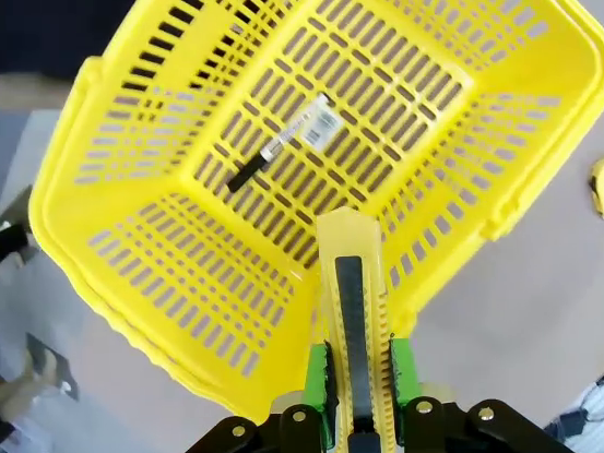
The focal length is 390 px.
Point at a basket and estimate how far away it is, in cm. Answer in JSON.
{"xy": [463, 86], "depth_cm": 36.3}
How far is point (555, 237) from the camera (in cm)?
41.4
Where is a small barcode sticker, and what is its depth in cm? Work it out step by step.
Position in the image: (324, 122)
Endpoints: (306, 142), (332, 110)
Span in pixels = √((332 − 306)² + (142 − 110)²) = 41 px
Actual span ≈ 4.2 cm
Distance = focal length × actual span / span in pixels = 390 × 4.2 / 41 = 40.0 cm
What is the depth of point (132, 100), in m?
0.259
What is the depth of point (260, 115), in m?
0.388
